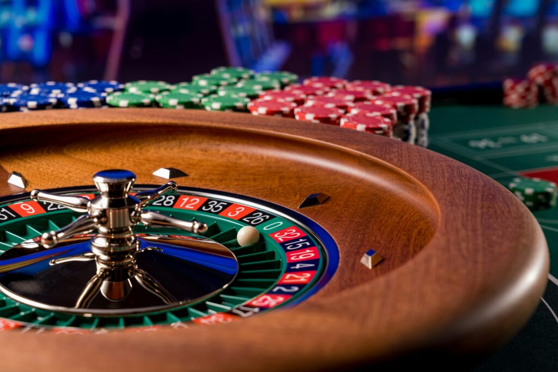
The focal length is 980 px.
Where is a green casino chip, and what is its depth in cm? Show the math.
Pixel: (129, 99)
Endpoints: (107, 99), (153, 100)
Apparent size = √((153 - 107)² + (100 - 99)²) = 46 px
Physical size ≈ 3.9 cm
Depth = focal length × physical size / apparent size = 980 × 3.9 / 46 = 83.1 cm
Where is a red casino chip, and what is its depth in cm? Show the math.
Pixel: (368, 124)
Endpoints: (340, 119), (393, 128)
Apparent size = √((393 - 340)² + (128 - 119)²) = 54 px
Physical size ≈ 4.1 cm
Depth = focal length × physical size / apparent size = 980 × 4.1 / 54 = 74.4 cm
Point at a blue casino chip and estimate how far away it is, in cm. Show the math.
Pixel: (82, 99)
Endpoints: (58, 99), (104, 99)
Apparent size = 104 - 58 = 46 px
Physical size ≈ 3.9 cm
Depth = focal length × physical size / apparent size = 980 × 3.9 / 46 = 83.1 cm
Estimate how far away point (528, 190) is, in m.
0.899
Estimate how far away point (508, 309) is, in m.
0.446
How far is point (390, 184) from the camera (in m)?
0.578
